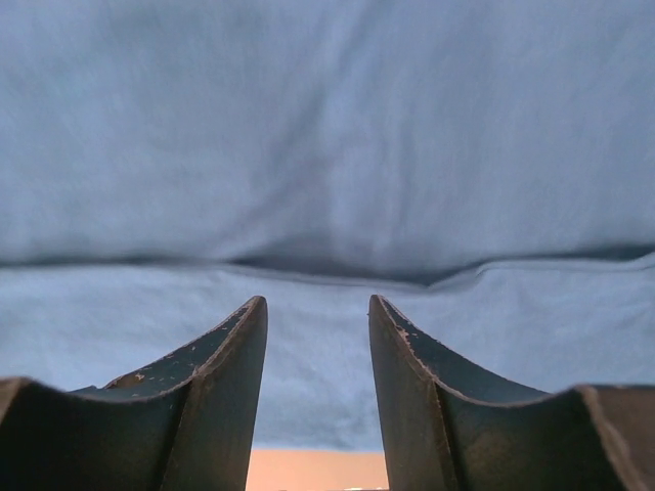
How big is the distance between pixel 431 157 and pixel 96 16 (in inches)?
6.58

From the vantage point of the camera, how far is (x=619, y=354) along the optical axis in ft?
0.722

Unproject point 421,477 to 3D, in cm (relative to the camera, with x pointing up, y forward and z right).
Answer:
(-4.2, 7.2, 1.7)

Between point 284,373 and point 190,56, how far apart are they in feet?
0.561

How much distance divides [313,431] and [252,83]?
19.6 cm

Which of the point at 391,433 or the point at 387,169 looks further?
the point at 387,169

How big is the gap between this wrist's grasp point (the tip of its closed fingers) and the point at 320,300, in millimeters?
67

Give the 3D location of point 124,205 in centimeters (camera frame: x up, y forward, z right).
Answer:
(2.2, 20.4, -10.4)

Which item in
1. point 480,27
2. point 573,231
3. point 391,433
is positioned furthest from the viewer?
point 573,231

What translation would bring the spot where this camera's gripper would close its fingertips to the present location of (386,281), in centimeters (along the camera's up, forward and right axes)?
(0.3, 6.3, 3.5)

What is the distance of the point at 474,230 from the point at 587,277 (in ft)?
0.207

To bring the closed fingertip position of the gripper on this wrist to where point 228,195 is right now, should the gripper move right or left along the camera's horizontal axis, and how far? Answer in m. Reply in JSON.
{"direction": "left", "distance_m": 0.046}

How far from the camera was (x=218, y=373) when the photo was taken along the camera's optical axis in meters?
0.079

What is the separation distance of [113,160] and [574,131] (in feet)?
0.739

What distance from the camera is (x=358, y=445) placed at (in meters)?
0.244

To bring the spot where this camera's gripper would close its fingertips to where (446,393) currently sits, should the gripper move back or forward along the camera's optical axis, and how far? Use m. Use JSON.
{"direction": "back", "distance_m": 0.084}

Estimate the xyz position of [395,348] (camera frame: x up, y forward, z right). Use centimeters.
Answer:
(-2.4, 9.6, 1.6)

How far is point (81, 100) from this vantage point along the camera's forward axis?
0.624 feet

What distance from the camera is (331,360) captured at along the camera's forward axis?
0.226m

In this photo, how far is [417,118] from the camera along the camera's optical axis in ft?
0.623

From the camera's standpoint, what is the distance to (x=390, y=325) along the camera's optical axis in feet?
0.362

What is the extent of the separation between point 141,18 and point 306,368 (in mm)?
193

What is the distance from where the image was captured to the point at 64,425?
0.037m

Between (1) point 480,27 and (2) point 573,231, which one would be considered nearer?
(1) point 480,27

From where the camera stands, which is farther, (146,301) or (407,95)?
(146,301)

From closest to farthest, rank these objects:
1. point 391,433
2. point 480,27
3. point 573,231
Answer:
point 391,433 → point 480,27 → point 573,231

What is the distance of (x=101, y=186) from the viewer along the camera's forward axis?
0.202m
